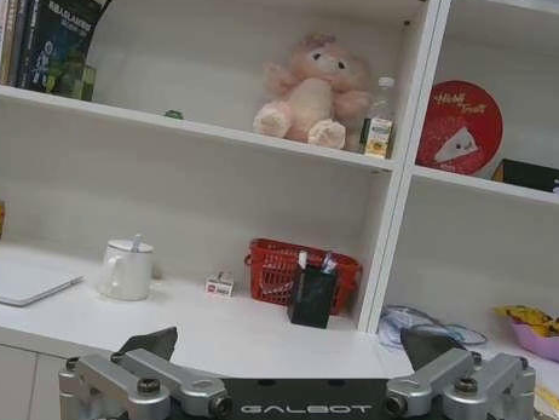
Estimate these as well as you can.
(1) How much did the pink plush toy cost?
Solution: Can't tell from the photo.
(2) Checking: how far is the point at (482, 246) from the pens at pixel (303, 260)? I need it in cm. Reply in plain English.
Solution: From the point at (482, 246) to the pens at pixel (303, 260) it is 49.9 centimeters.
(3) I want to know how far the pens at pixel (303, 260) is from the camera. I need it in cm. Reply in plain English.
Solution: The pens at pixel (303, 260) lies at roughly 96.4 centimeters from the camera.
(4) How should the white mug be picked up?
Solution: By its handle, keeping it upright.
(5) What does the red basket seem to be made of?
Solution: It seems to be made of plastic.
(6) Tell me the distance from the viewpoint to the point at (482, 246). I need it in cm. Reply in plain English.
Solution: In camera coordinates, the point at (482, 246) has a depth of 117.7 centimeters.
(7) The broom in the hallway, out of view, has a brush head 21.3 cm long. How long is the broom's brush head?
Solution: 21.3 cm
